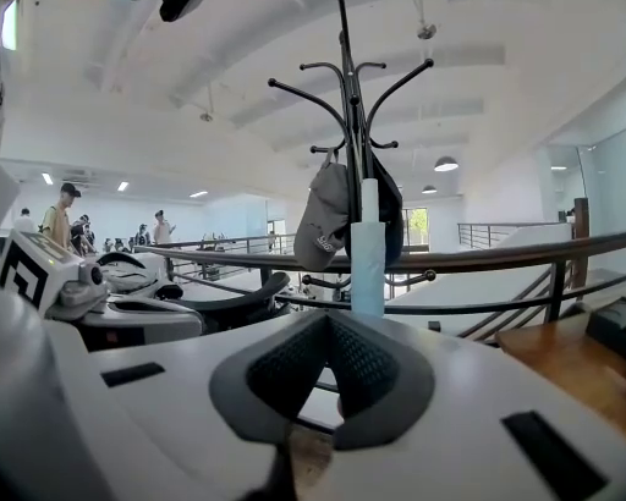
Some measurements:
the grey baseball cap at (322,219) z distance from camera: 377 millimetres
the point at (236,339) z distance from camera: 74 millimetres
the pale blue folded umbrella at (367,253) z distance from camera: 310 millimetres
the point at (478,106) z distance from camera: 2201 millimetres
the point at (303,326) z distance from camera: 94 millimetres
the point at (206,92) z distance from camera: 2220 millimetres
